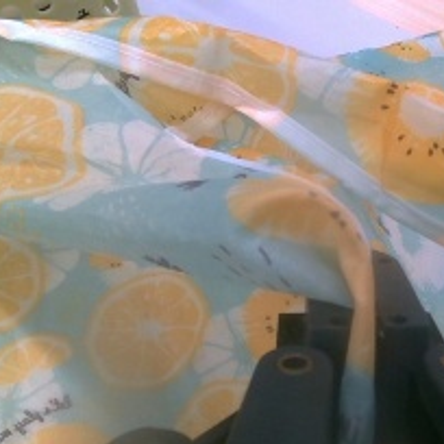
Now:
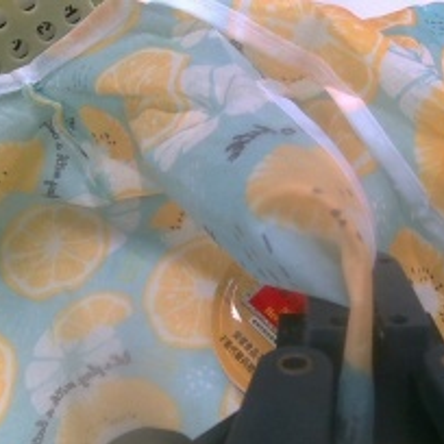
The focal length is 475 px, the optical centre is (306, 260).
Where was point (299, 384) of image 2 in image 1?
on the gripper
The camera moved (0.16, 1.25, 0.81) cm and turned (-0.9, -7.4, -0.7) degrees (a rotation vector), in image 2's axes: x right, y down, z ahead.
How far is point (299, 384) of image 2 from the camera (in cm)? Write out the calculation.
Same point in image 1: it moves with the camera, so can't triangulate
Depth by eye ≈ 6.7 cm
